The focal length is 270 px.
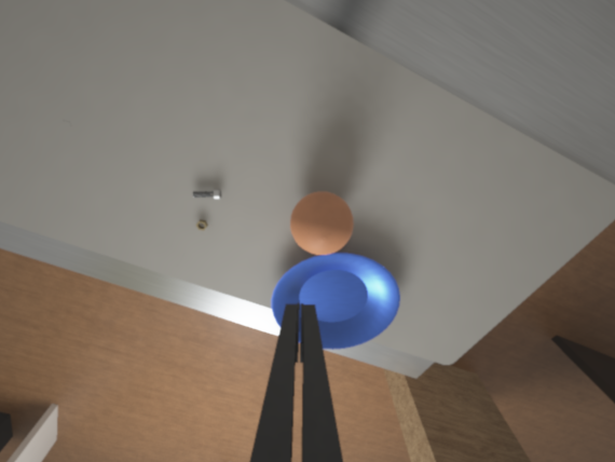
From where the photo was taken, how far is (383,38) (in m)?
0.205

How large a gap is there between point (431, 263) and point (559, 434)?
263.9 cm

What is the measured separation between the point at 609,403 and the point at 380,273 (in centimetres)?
251.5

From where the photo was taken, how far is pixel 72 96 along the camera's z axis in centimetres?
21.3

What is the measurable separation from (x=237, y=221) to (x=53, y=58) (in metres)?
0.190

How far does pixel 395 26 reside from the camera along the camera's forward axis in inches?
7.96

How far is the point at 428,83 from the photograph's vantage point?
0.718 ft

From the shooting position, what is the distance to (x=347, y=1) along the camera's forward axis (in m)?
0.194

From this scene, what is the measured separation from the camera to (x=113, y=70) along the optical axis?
206mm

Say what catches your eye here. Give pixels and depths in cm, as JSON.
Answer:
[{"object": "nut", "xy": [200, 227], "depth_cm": 27.0}, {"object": "bolt", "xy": [208, 193], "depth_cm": 24.9}, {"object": "plate", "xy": [341, 297], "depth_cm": 31.7}, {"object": "ball", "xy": [322, 222], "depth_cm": 21.5}]

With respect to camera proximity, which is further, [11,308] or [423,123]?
[11,308]

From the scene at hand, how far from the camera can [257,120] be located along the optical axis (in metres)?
0.227

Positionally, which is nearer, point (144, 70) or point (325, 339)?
point (144, 70)

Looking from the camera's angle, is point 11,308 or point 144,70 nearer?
point 144,70

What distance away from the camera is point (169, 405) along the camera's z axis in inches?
65.51

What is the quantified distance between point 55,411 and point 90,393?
12.48 inches

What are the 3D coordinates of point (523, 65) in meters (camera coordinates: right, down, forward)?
(0.168, -0.128, 0.217)

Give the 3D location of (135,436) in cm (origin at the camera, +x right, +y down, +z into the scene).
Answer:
(-122.0, 146.2, 183.9)
